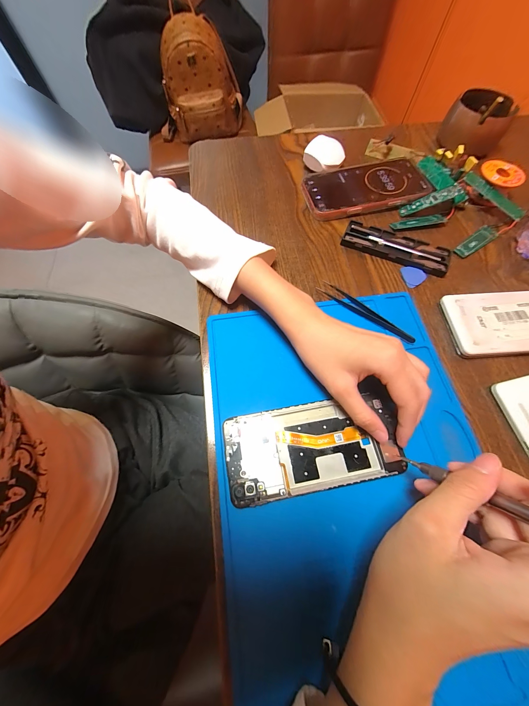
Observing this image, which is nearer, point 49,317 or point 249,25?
point 49,317

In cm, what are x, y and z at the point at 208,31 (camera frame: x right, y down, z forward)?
(-16.0, -92.2, 71.5)

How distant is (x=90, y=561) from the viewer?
32.9cm

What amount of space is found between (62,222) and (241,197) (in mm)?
219

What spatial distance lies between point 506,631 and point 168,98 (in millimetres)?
1249

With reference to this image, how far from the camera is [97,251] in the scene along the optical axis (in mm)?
1284

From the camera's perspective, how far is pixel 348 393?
0.666 ft

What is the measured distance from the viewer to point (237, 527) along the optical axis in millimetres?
195

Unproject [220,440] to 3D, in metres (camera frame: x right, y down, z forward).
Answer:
(-0.039, 0.077, 0.219)

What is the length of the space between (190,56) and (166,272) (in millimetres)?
755

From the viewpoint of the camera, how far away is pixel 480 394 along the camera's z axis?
242mm

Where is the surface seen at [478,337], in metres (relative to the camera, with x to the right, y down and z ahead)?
(0.218, -0.016, 0.254)

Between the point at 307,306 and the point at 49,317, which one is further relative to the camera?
the point at 49,317

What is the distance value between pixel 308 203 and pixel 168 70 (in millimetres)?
812

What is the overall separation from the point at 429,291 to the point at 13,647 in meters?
0.65

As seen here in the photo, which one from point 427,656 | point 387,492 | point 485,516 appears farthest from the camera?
point 387,492

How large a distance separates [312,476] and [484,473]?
0.11 m

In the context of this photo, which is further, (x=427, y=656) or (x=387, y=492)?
(x=387, y=492)

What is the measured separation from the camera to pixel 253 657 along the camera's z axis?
0.17m

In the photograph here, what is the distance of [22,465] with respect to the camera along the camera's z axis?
283 mm

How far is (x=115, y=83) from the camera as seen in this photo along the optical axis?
858mm

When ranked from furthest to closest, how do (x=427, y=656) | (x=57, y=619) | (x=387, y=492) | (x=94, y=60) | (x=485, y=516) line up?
(x=94, y=60)
(x=57, y=619)
(x=387, y=492)
(x=485, y=516)
(x=427, y=656)

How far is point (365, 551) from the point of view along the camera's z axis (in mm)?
190
